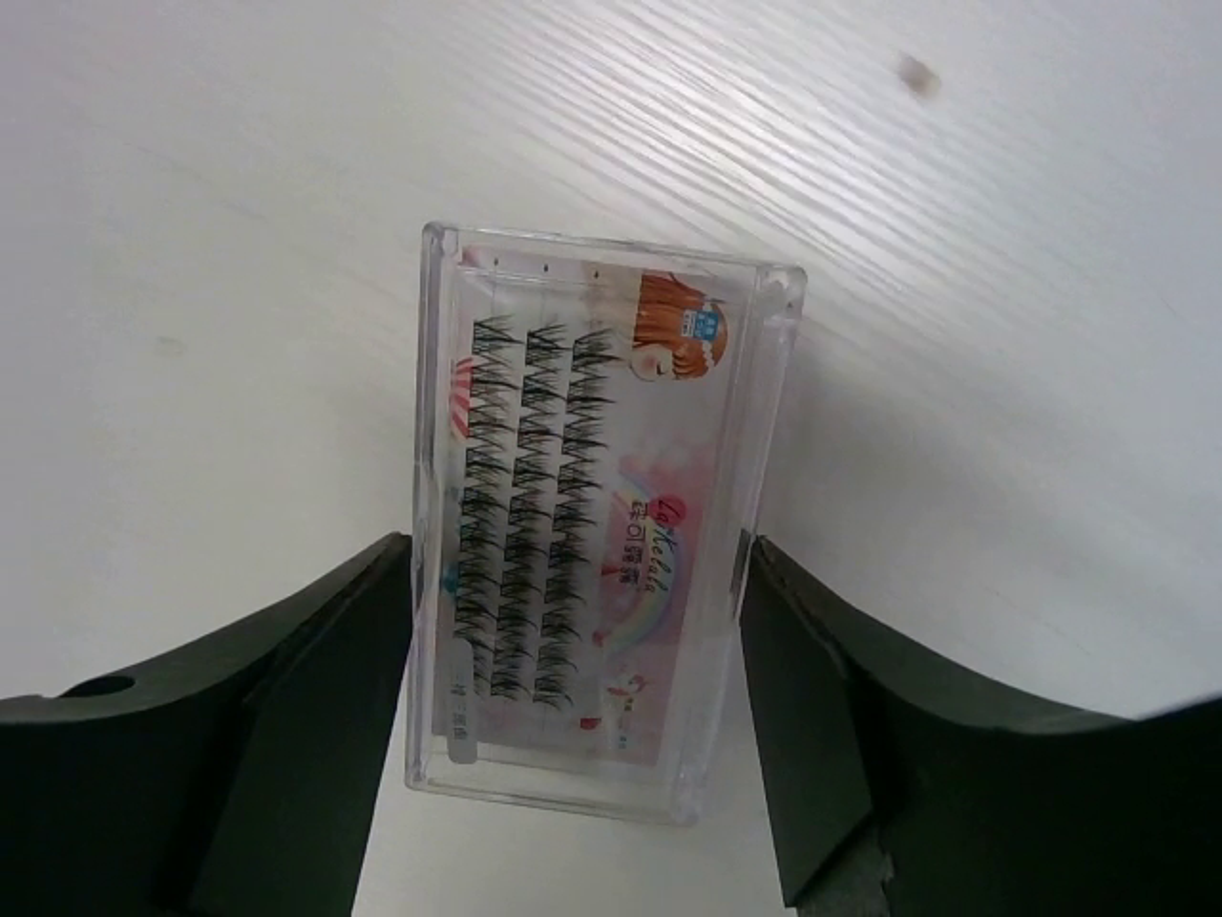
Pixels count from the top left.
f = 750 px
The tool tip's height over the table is 3.7 cm.
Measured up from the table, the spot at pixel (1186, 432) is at 0.0 cm.
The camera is 17.4 cm above the table.
